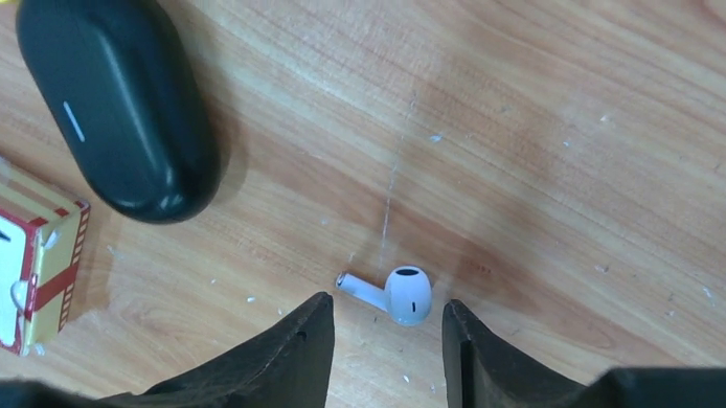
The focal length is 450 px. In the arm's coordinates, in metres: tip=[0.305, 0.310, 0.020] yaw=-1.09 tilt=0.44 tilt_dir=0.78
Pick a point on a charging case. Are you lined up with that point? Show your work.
Charging case: at (103, 51)
Where the gripper would land: (386, 302)
Gap right in the picture ≈ -0.063 m
Gap up in the picture ≈ 0.078 m
Picture right, in the arm's axes = (cos(yaw), sin(yaw)) = (cos(-1.09), sin(-1.09)) = (0.462, -0.887)
Picture up, in the arm's axes = (-sin(yaw), cos(yaw)) = (0.887, 0.462)
Move = gap right × picture right + gap up × picture up = -0.063 × (0.462, -0.887) + 0.078 × (0.887, 0.462) = (0.040, 0.092) m
Goal = tip + move = (0.305, 0.310) + (0.040, 0.092) = (0.345, 0.402) m
Distance to move = √(0.040² + 0.092²) = 0.100 m
Lined up (within 0.02 m)? 0.100 ≥ 0.02, so no
